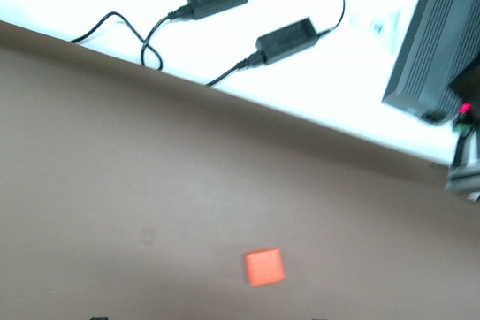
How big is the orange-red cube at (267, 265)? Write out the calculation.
Real size ≈ 6.3 cm
Edges: (245, 270), (284, 263)
Apparent size = √((284 − 245)² + (270 − 263)²) = 40 px
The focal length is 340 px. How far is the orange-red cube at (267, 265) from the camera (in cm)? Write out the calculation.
Depth = focal length × real size / apparent size = 340 × 6.3 / 40 = 53.5 cm
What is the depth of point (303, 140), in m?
0.614
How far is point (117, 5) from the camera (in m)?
0.609
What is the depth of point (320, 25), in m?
0.635
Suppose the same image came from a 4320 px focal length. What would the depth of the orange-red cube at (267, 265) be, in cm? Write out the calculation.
Depth = focal length × real size / apparent size = 4320 × 6.3 / 40 = 680.4 cm
